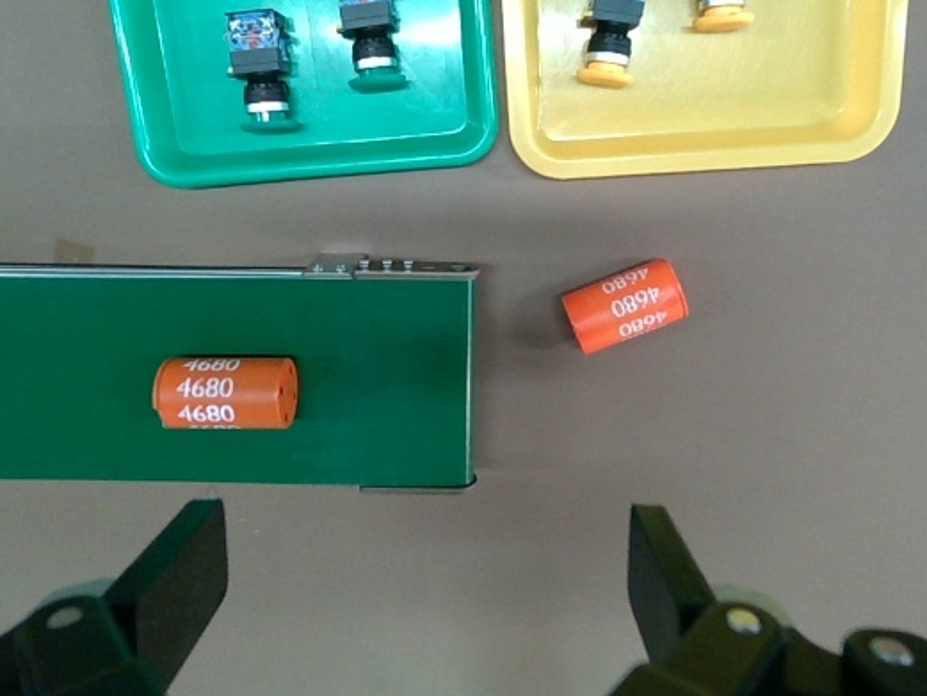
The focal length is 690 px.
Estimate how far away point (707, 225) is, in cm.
50.8
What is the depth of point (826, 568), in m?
0.575
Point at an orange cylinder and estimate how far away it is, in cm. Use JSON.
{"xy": [200, 392], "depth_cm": 44.1}
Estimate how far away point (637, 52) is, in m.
0.481
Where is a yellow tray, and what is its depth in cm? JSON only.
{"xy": [798, 89], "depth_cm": 48.5}
